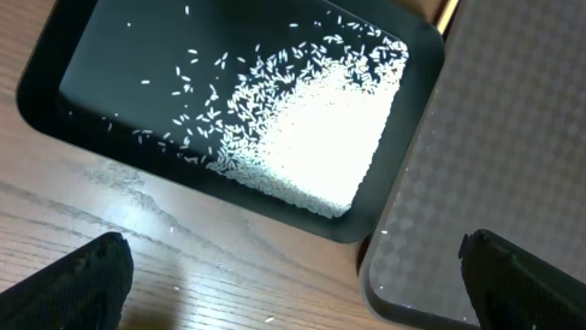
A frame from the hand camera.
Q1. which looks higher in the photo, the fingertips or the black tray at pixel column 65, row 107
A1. the black tray at pixel column 65, row 107

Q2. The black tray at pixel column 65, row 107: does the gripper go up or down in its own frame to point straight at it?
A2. down

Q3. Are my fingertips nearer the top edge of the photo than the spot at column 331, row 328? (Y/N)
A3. Y

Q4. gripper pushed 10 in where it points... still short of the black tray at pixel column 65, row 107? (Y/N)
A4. N

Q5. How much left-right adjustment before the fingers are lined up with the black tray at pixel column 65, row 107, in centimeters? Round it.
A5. left by 17 cm

